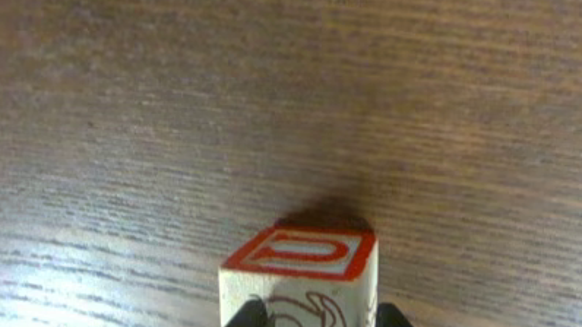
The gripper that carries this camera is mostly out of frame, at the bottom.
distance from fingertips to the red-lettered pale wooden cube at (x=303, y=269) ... 11 mm
